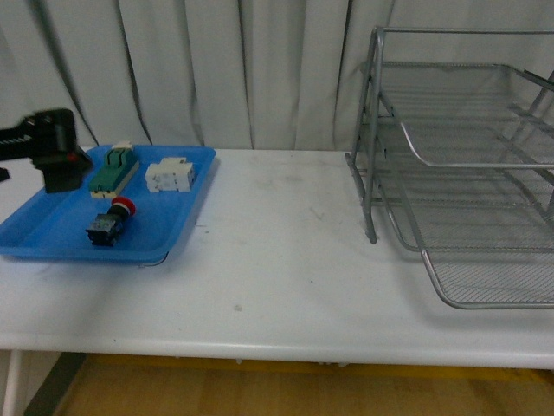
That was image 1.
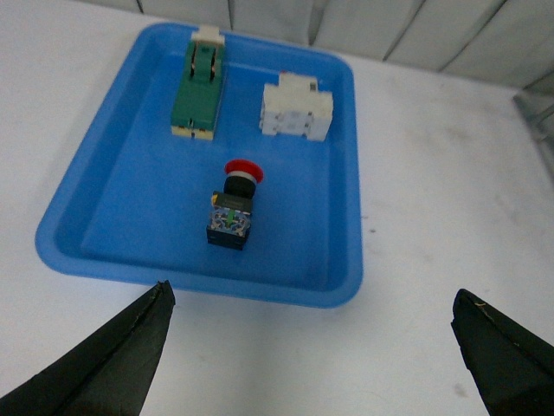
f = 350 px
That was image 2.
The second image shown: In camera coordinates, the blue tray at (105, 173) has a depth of 12.7 inches.
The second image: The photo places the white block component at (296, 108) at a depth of 14.5 inches.
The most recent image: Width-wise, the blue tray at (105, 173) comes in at 10.1 inches.
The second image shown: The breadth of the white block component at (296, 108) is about 3.0 inches.
